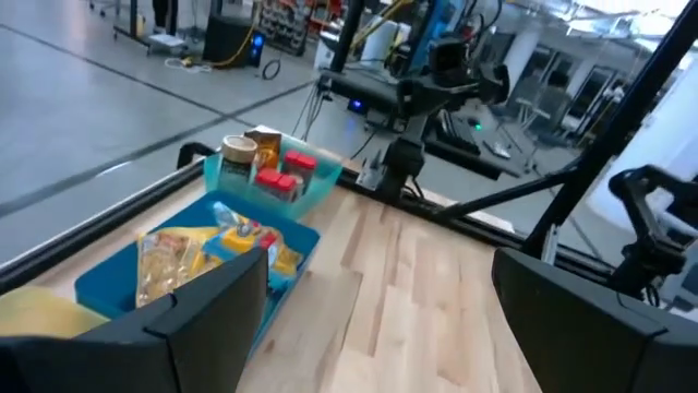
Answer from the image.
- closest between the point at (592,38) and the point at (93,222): the point at (93,222)
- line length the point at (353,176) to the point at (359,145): 2.58 m
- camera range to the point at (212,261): 0.40 m
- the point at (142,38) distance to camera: 4.05 m
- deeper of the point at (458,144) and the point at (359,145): the point at (359,145)
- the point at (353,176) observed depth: 0.88 m
